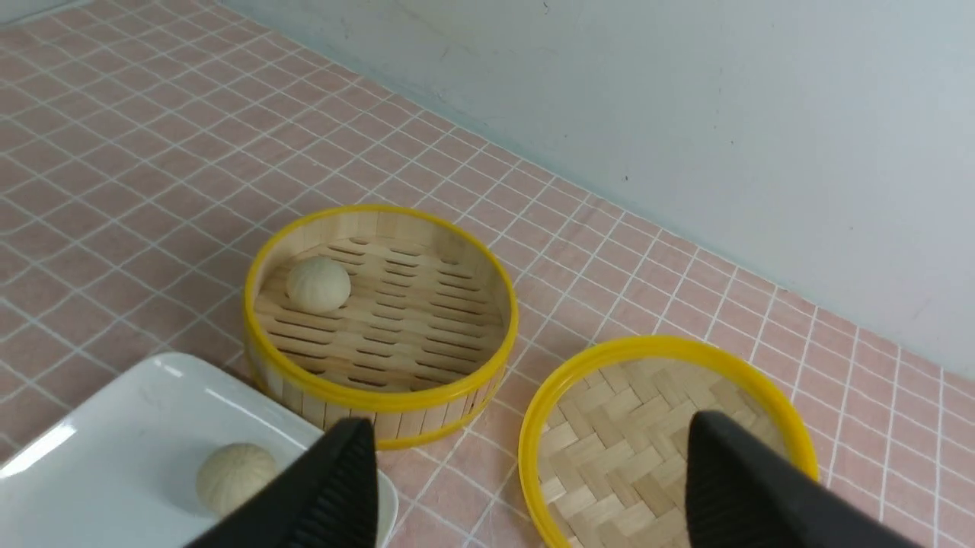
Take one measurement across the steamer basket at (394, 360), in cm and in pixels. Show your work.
Physical size ≈ 22.0 cm
Edges: (248, 276), (504, 368)
Size in pixels = √((504 - 248)² + (368 - 276)²) = 272 px
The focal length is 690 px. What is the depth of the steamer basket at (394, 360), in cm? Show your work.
Distance from the camera = focal length · physical size / size in pixels = 690 · 22.0 / 272 = 55.8 cm
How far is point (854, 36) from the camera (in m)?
0.620
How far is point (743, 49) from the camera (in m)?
0.675
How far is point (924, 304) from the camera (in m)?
0.727
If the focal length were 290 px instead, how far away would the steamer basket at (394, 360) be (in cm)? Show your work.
Distance from the camera = focal length · physical size / size in pixels = 290 · 22.0 / 272 = 23.5 cm
